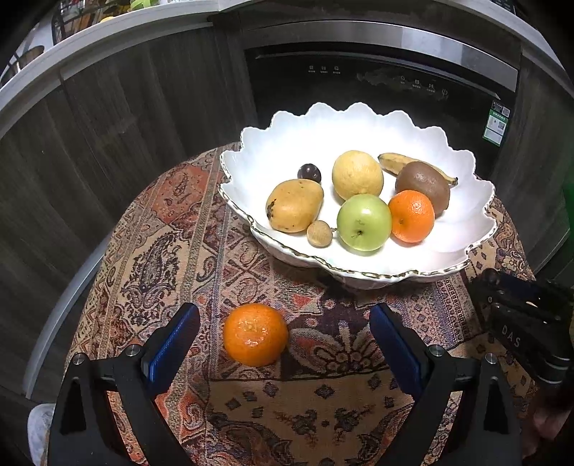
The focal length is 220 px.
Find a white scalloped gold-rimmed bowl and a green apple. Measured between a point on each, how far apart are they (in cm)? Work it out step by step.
White scalloped gold-rimmed bowl: pixel (359, 275), depth ≈ 10.8 cm
Green apple: pixel (363, 222), depth ≈ 16.2 cm
Offset in the image plane ≈ 4.0 cm
Depth offset = 16.2 - 10.8 = 5.4 cm
Distance = √(offset in the image plane² + depth offset²) = √(4.0² + 5.4²) = 6.7 cm
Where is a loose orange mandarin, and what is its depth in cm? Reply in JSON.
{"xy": [255, 333], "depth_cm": 13.1}
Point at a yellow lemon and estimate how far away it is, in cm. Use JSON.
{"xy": [357, 175], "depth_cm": 18.9}
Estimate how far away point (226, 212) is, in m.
0.252
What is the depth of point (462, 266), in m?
0.099
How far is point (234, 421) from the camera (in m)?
0.118
